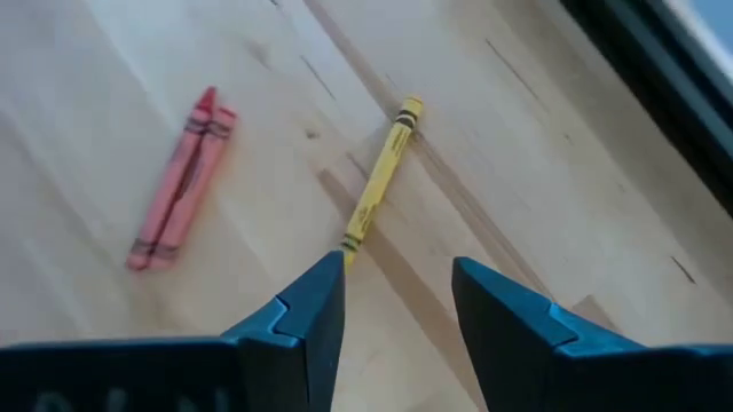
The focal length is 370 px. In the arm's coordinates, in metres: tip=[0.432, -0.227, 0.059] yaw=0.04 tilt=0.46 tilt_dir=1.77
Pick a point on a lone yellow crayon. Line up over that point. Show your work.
Lone yellow crayon: pixel (378, 175)
Going straight down, the gripper lands at: (407, 259)
Gap right in the image ≈ -0.013 m
Gap up in the image ≈ 0.038 m
Image right, in the arm's axes = (cos(yaw), sin(yaw)) = (cos(0.04), sin(0.04)) = (0.999, 0.040)
Image up, in the arm's axes = (-sin(yaw), cos(yaw)) = (-0.040, 0.999)
Move = gap right × image right + gap up × image up = -0.013 × (0.999, 0.040) + 0.038 × (-0.040, 0.999) = (-0.015, 0.037) m
Target = tip + move = (0.432, -0.227) + (-0.015, 0.037) = (0.417, -0.190) m
Length of the move = √((-0.015)² + 0.037²) = 0.040 m
Lined up to begin with (within 0.02 m)? 0.040 ≥ 0.02, so no
